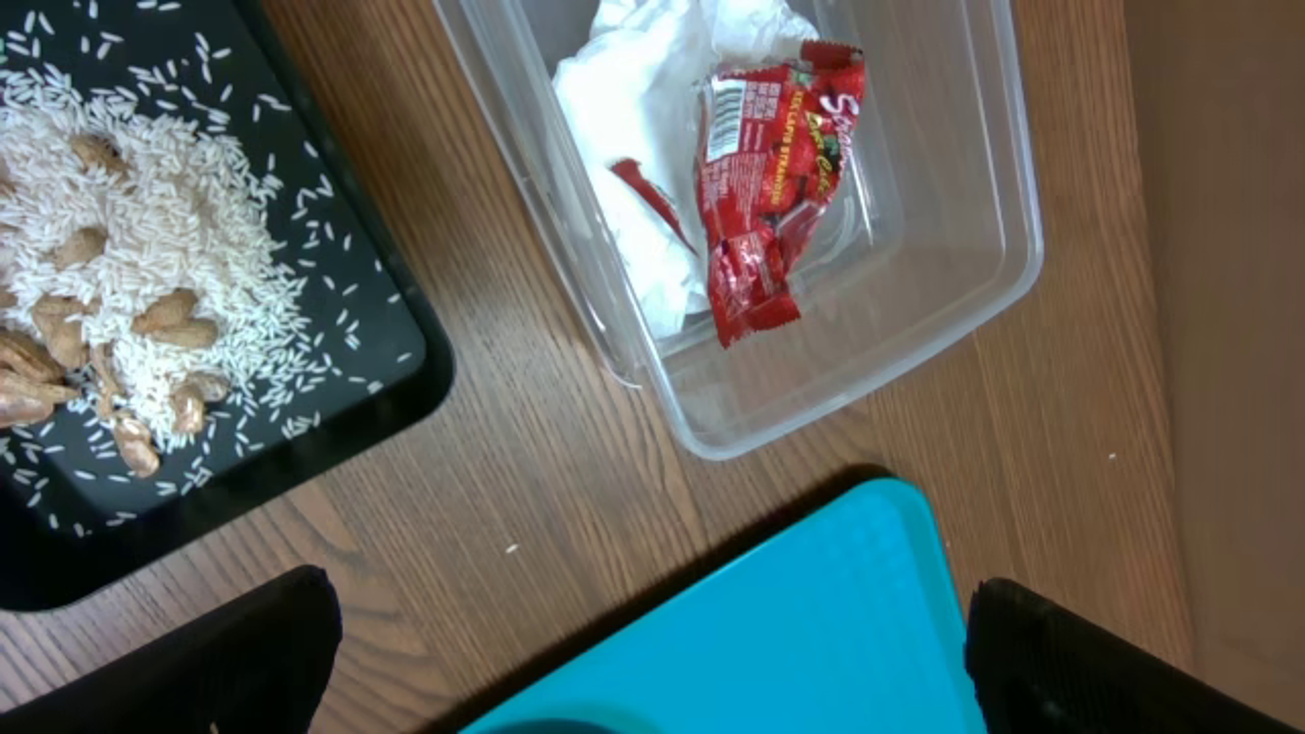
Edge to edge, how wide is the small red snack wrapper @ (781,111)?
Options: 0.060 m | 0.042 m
0.060 m
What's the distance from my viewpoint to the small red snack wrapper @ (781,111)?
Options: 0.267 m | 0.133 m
0.267 m
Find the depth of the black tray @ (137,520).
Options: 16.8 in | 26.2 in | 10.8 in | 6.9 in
10.8 in
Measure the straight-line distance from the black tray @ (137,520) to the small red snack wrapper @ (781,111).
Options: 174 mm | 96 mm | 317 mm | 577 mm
317 mm
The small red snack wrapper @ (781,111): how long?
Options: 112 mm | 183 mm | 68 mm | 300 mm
112 mm
